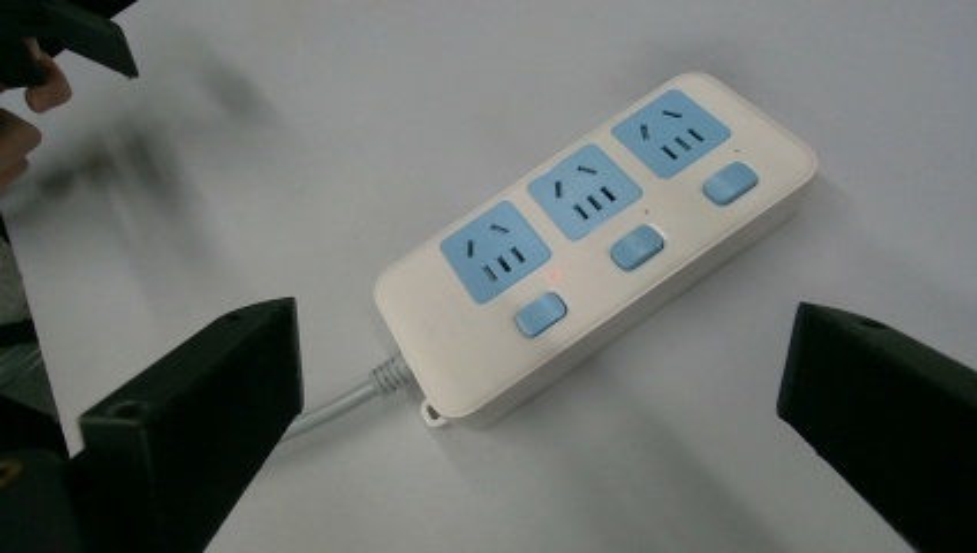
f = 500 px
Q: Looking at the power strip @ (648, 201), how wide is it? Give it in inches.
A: About 2.9 in.
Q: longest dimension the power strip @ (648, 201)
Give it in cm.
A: About 16.4 cm.
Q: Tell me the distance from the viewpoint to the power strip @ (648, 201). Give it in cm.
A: About 18.7 cm.
